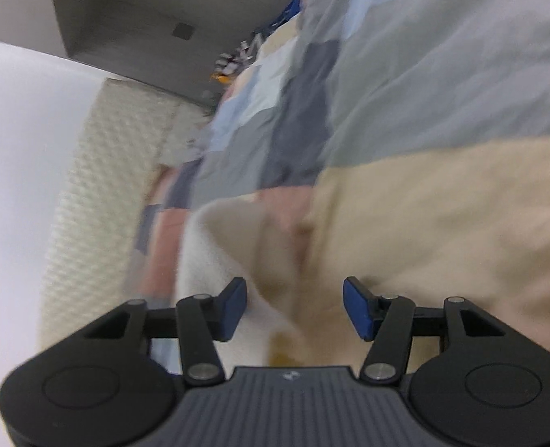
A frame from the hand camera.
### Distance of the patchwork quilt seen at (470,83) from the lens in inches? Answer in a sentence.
The distance between the lens and the patchwork quilt seen at (470,83) is 4.0 in.

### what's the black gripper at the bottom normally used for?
it's normally used for grabbing and holding things.

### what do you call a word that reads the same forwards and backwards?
a palindrome

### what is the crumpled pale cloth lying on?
the crumpled pale cloth is on a cover made of differently coloured patches.

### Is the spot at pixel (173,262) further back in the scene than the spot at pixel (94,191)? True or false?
False

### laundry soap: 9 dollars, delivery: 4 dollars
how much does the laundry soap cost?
the laundry soap costs 9 dollars.

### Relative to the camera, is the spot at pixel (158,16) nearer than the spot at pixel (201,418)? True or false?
False

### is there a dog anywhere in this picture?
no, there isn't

